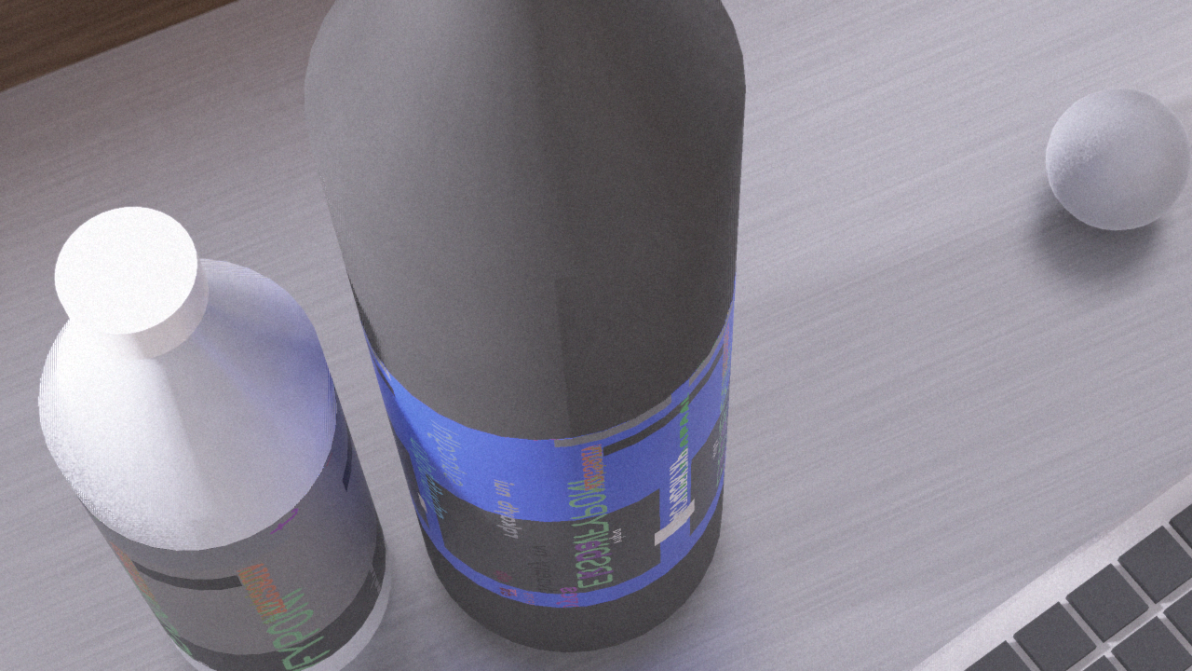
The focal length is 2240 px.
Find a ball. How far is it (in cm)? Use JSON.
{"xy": [1118, 158], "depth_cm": 65.4}
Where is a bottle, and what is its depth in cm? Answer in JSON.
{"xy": [211, 450], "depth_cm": 50.1}
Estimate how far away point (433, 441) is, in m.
0.520
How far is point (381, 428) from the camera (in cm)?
66.8
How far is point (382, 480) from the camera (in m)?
0.661
